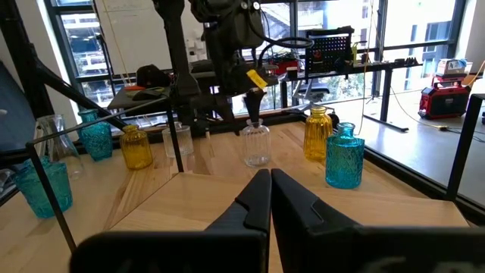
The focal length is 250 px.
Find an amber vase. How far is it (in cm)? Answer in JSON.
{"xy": [319, 130], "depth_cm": 53.2}
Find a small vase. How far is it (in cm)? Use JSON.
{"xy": [95, 133], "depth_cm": 61.6}
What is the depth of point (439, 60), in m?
3.562
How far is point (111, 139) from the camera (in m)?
0.657
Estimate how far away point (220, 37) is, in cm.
43.9
